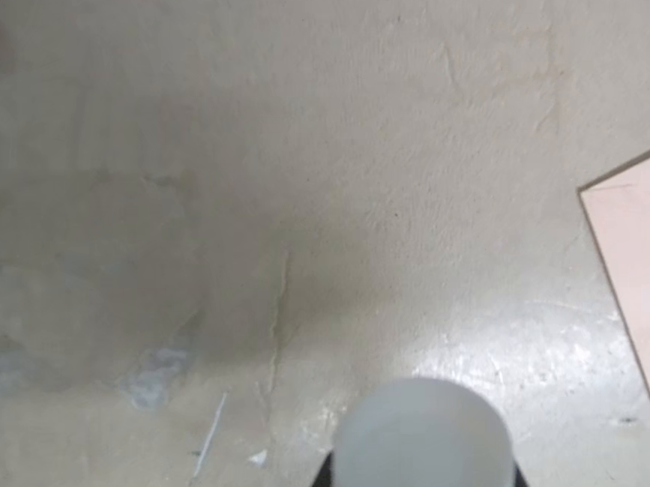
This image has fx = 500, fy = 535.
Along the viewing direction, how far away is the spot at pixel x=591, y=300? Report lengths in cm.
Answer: around 13.3 centimetres
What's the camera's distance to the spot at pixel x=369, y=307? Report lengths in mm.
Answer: around 136 millimetres
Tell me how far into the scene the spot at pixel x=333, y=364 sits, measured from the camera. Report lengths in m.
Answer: around 0.140 metres
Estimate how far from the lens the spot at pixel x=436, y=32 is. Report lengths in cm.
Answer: around 12.0 centimetres
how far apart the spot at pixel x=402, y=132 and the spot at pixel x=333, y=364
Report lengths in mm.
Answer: around 60 millimetres
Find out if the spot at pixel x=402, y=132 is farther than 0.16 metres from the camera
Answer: no
